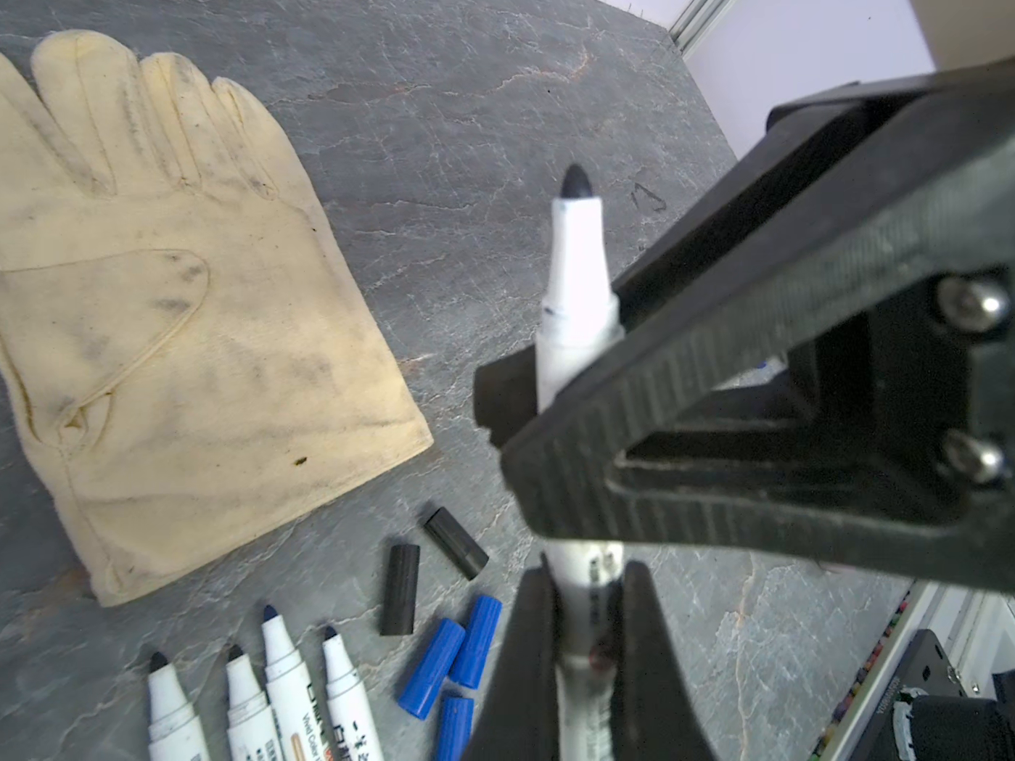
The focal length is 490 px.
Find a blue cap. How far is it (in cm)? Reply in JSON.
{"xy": [466, 672], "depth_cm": 21.6}
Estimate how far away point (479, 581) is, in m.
0.25
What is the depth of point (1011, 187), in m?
0.05
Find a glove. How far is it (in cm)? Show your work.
Pixel: (210, 396)
Edges: (38, 45), (269, 530)
Size in the image = √((269 − 38)² + (530 − 45)²) = 537 px
True size ≈ 24.0 cm
Distance = focal length × true size / size in the image = 490 × 24.0 / 537 = 21.9 cm
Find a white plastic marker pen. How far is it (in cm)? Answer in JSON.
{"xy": [577, 333], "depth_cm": 7.1}
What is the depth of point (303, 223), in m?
0.27
